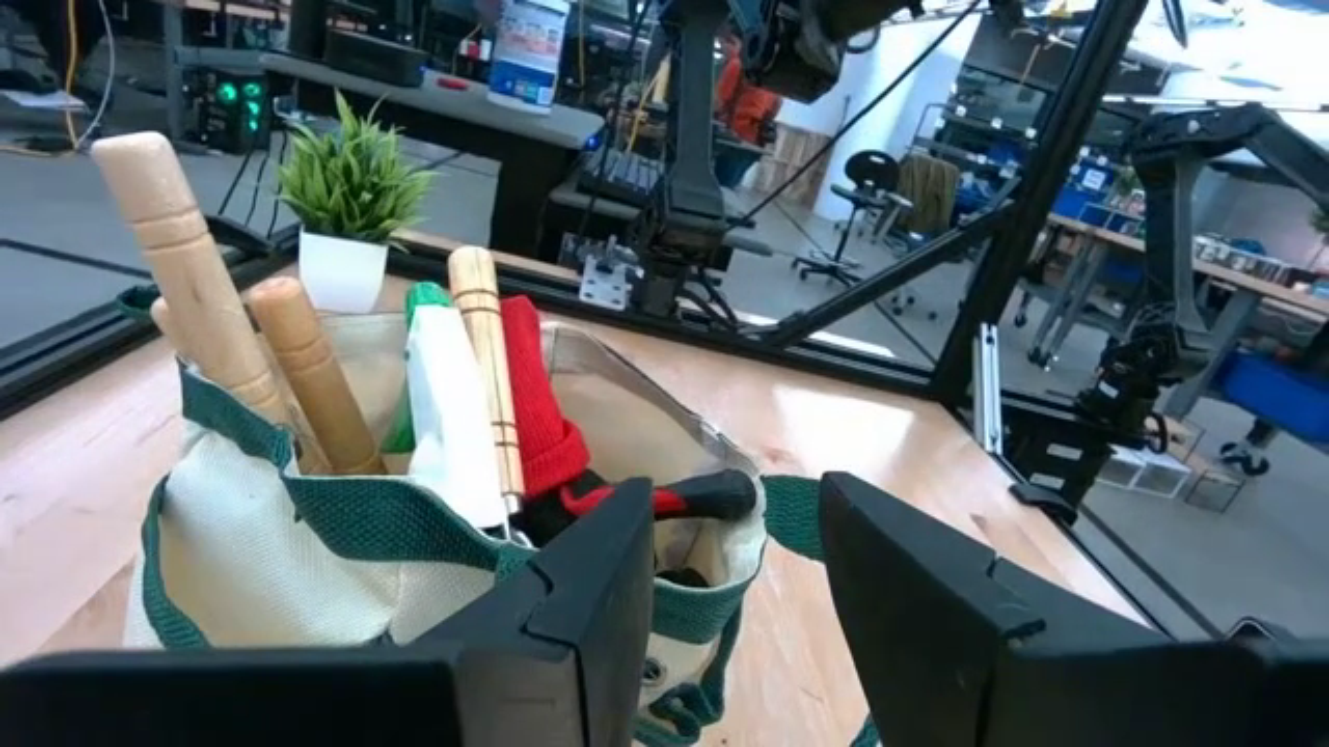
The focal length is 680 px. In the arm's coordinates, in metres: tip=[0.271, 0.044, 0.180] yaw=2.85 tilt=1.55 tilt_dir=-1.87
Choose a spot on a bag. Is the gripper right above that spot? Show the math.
Bag: pixel (293, 561)
Going straight down, the gripper lands: below the picture
Offset right in the picture ≈ -0.094 m
Offset up in the picture ≈ 0.050 m
Picture right, in the arm's axes = (cos(yaw), sin(yaw)) = (cos(2.85), sin(2.85)) = (-0.958, 0.287)
Picture up, in the arm's axes = (-sin(yaw), cos(yaw)) = (-0.287, -0.958)
Move = offset right × picture right + offset up × picture up = -0.094 × (-0.958, 0.287) + 0.050 × (-0.287, -0.958) = (0.076, -0.075) m
Goal = tip + move = (0.271, 0.044) + (0.076, -0.075) = (0.347, -0.031) m
Length of the move = √(0.076² + (-0.075)²) = 0.107 m
Lined up (within 0.02 m)? 0.107 ≥ 0.02, so no
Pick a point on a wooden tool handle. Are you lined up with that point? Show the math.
Wooden tool handle: pixel (472, 281)
Going straight down, the gripper lands: below the picture
Offset right in the picture ≈ -0.080 m
Offset up in the picture ≈ 0.142 m
Picture right, in the arm's axes = (cos(yaw), sin(yaw)) = (cos(2.85), sin(2.85)) = (-0.958, 0.287)
Picture up, in the arm's axes = (-sin(yaw), cos(yaw)) = (-0.287, -0.958)
Move = offset right × picture right + offset up × picture up = -0.080 × (-0.958, 0.287) + 0.142 × (-0.287, -0.958) = (0.036, -0.159) m
Goal = tip + move = (0.271, 0.044) + (0.036, -0.159) = (0.307, -0.115) m
Length of the move = √(0.036² + (-0.159)²) = 0.163 m
Lined up (within 0.02 m)? 0.163 ≥ 0.02, so no
